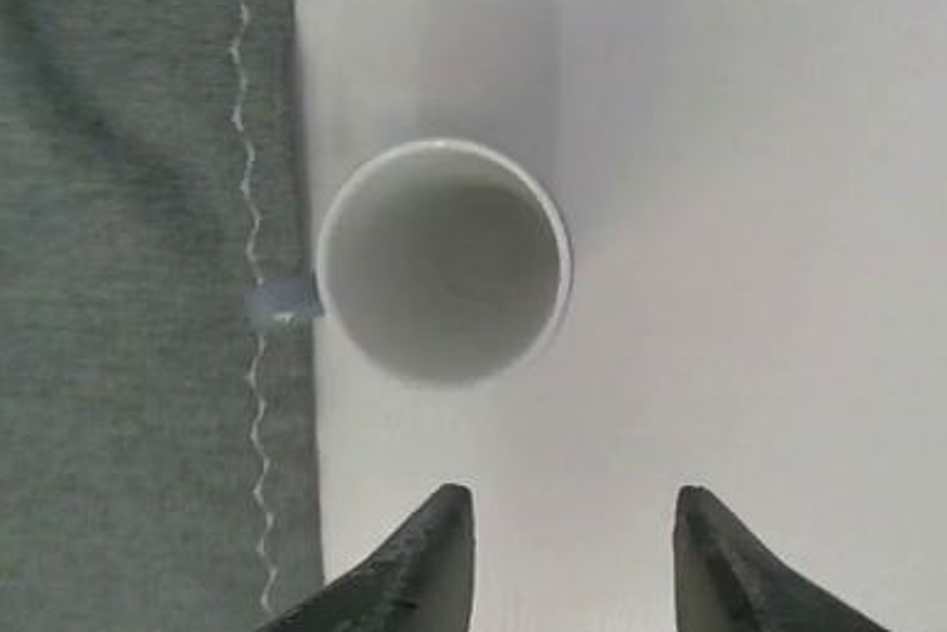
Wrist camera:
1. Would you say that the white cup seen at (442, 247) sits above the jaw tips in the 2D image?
Yes.
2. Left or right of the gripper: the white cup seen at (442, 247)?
It's left for the white cup seen at (442, 247).
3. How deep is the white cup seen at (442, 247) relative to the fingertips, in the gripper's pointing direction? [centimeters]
Still 16.6 cm.
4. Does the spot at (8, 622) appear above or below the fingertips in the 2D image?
In the 2D image, the spot at (8, 622) is below the fingertips.
